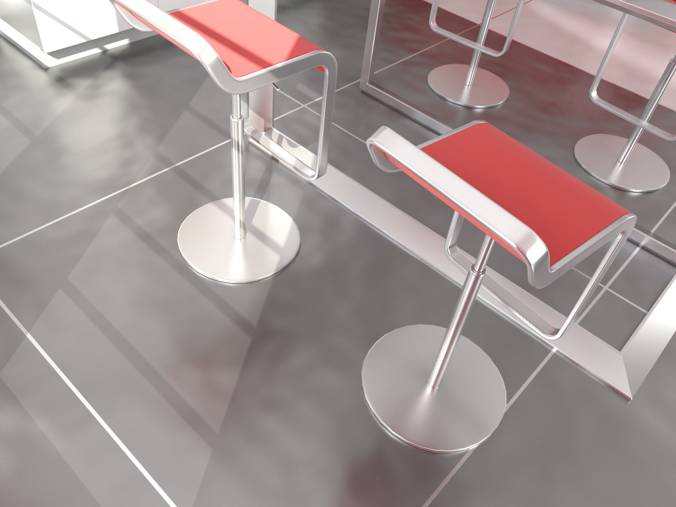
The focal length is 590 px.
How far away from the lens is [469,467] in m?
1.53

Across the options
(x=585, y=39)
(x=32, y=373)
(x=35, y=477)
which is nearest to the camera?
(x=35, y=477)

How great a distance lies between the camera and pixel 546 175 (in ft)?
3.97

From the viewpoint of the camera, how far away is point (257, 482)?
4.74 ft

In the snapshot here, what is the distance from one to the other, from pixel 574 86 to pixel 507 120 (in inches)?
23.6

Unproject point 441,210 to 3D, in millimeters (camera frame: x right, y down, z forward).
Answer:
(399, -164, 2258)

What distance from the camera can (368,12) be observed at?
11.5ft

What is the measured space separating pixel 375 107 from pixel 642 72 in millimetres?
1668

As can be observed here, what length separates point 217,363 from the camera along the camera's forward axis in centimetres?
168

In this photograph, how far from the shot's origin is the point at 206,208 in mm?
2117

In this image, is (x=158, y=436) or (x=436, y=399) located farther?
(x=436, y=399)

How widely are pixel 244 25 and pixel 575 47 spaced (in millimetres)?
2582

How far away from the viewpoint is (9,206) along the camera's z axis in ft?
6.69

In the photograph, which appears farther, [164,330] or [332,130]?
[332,130]

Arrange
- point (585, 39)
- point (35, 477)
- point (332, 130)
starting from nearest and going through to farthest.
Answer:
point (35, 477) → point (332, 130) → point (585, 39)

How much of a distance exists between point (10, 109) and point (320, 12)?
1.80m

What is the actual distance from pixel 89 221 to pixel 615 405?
1789 millimetres

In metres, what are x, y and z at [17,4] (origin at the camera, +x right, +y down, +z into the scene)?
(-1.40, -1.09, 2.56)

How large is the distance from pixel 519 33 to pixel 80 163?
8.58ft

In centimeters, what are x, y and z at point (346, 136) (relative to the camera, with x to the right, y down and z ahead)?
(4, -51, 255)

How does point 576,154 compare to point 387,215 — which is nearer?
point 387,215

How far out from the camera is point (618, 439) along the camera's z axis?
5.35 ft

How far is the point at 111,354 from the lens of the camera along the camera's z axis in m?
1.66
